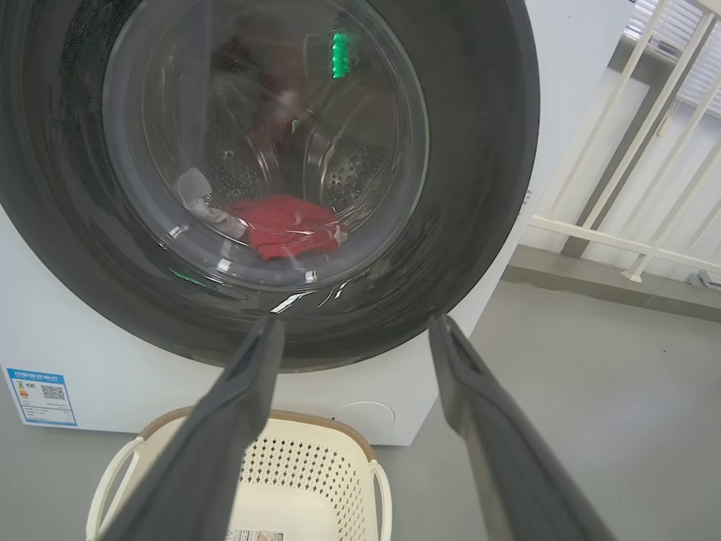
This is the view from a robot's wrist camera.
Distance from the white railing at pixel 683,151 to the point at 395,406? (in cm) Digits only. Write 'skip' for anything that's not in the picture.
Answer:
151.3
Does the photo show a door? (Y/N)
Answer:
Y
